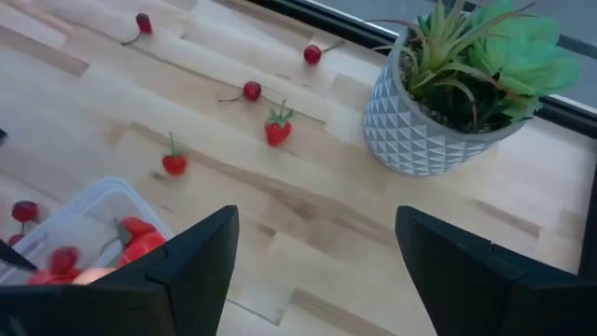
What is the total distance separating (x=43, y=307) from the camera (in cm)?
3.4

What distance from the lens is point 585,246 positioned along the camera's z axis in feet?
1.117

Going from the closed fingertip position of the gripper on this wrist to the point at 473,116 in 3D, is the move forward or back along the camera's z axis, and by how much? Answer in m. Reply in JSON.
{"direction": "forward", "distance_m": 0.126}

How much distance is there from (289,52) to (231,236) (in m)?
0.361

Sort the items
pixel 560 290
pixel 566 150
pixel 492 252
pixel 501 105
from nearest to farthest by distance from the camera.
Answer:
pixel 560 290
pixel 492 252
pixel 501 105
pixel 566 150

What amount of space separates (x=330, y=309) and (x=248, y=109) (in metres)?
0.251

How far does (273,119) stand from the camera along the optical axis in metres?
0.361

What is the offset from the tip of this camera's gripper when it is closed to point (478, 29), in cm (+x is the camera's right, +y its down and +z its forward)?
(12.6, -12.2, 11.7)

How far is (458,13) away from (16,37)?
1.759ft

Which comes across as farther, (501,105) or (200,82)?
(200,82)

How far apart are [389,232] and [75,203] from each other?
0.319 metres

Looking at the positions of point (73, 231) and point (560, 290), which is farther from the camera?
point (73, 231)

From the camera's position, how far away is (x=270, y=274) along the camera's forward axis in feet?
1.076

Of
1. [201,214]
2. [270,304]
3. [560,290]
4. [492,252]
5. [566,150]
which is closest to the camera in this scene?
[560,290]

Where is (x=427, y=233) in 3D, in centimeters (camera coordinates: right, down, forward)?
(3.8, 1.9, 8.8)

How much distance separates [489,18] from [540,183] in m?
0.238

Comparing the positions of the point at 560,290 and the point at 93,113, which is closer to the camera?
the point at 560,290

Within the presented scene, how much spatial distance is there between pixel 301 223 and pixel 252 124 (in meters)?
0.135

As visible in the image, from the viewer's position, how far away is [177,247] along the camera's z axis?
71 mm

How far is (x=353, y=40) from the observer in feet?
1.363

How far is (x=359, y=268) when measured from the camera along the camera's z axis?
332mm

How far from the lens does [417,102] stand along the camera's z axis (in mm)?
254

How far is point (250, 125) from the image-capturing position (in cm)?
37.8

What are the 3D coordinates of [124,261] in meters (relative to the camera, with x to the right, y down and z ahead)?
(-0.160, 0.088, 0.281)

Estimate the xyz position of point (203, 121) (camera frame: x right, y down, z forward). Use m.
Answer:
(-0.115, -0.056, 0.378)

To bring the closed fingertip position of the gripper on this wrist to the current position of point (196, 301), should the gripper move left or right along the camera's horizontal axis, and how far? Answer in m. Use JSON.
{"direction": "left", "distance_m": 0.033}

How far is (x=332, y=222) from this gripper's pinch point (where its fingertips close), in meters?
0.243
